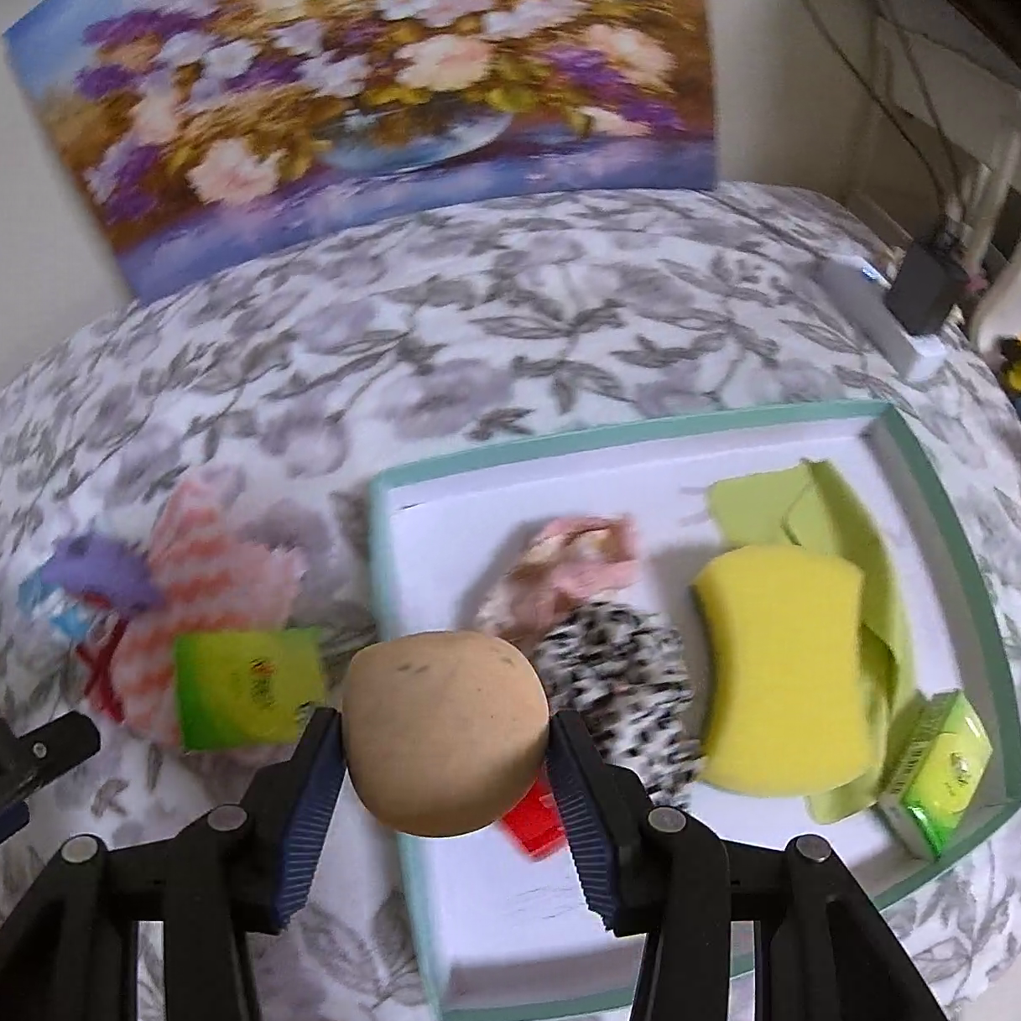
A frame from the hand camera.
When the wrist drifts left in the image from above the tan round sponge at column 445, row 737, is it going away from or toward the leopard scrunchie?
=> away from
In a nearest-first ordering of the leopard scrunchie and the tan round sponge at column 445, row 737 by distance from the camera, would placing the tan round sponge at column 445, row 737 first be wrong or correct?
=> correct
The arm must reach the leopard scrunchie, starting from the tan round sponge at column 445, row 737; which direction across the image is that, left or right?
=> right
